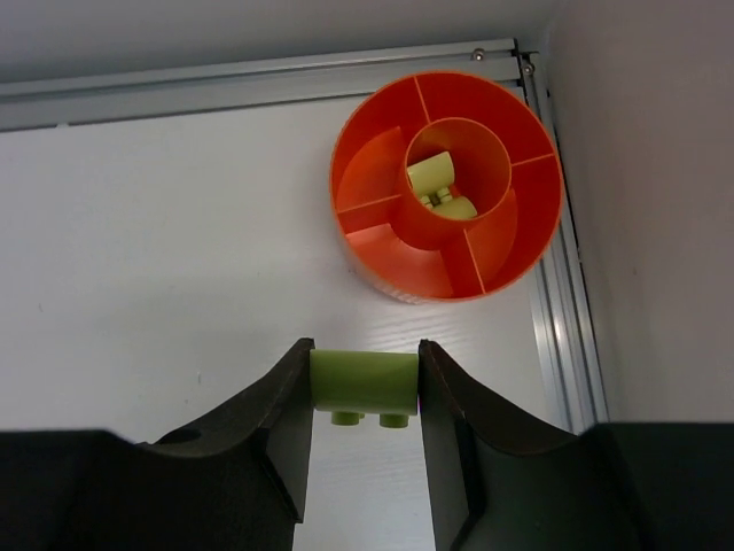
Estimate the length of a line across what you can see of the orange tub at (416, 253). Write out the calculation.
Real size ≈ 15.7 cm
Edges: (443, 72), (449, 299)
Size in the image = sqrt((449 - 443)^2 + (299 - 72)^2) = 227 px
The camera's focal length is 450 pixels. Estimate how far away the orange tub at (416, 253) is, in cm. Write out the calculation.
Depth = focal length * real size / size in the image = 450 * 15.7 / 227 = 31.1 cm
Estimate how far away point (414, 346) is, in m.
0.362
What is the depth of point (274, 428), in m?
0.078
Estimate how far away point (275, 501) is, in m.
0.080
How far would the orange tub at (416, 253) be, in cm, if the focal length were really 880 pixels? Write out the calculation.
Depth = focal length * real size / size in the image = 880 * 15.7 / 227 = 60.9 cm
